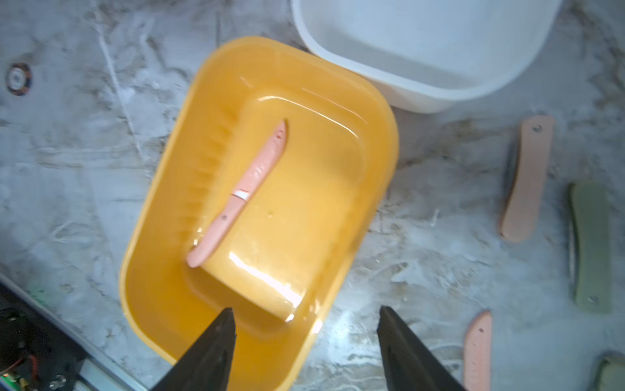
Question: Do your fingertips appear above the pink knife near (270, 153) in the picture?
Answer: No

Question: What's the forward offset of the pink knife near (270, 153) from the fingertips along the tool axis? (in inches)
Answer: 5.9 in

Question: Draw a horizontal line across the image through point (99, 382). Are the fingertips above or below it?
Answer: Above

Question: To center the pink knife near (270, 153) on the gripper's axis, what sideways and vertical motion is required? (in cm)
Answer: Left by 4.0 cm; up by 2.4 cm

